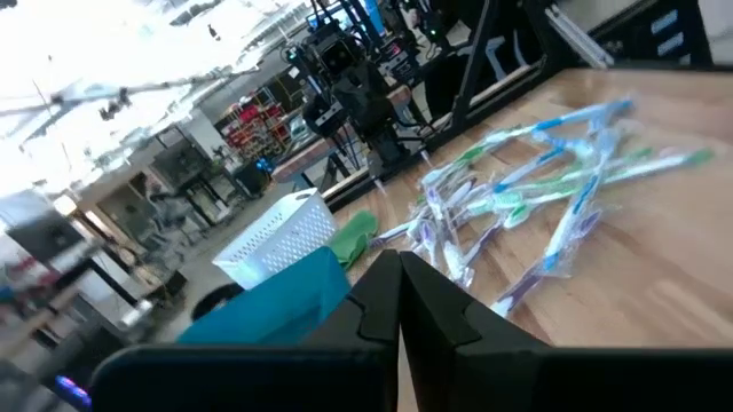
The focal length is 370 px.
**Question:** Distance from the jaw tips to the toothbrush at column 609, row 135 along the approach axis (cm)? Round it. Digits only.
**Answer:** 31

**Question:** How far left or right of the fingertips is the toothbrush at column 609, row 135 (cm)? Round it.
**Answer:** right 25

